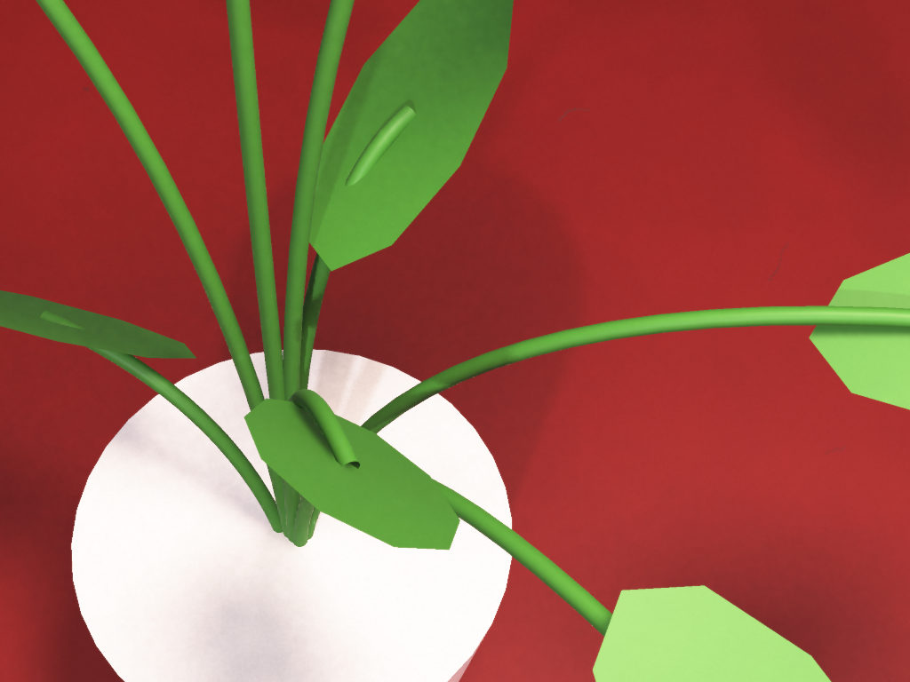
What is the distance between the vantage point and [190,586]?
0.435 meters

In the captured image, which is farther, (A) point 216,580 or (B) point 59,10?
(A) point 216,580

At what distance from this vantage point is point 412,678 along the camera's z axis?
42.3 centimetres

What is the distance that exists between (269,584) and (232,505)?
0.084 feet

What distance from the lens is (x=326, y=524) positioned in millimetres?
446

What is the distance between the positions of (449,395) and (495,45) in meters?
0.253

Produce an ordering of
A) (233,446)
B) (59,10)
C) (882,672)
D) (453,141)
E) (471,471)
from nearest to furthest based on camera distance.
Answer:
(59,10) → (453,141) → (233,446) → (471,471) → (882,672)

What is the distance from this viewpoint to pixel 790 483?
576mm

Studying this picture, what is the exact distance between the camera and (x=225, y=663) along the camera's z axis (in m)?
0.424

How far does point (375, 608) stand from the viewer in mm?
433

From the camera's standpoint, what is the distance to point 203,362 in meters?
0.598

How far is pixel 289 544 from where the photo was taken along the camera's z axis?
443 mm

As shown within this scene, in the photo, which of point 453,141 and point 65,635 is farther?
point 65,635

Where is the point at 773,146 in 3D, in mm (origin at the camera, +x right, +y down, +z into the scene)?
(126, -77, 660)

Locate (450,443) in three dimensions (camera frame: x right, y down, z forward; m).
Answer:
(-0.001, 0.028, 0.461)

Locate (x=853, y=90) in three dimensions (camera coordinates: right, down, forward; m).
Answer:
(0.161, -0.102, 0.677)

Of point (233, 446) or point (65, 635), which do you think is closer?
point (233, 446)

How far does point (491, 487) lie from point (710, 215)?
224 millimetres

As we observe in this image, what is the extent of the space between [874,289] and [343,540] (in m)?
0.166

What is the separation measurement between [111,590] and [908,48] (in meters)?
0.420

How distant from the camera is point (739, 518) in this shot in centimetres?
56.9

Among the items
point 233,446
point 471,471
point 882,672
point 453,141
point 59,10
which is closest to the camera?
point 59,10

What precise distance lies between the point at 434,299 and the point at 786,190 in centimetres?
14.6
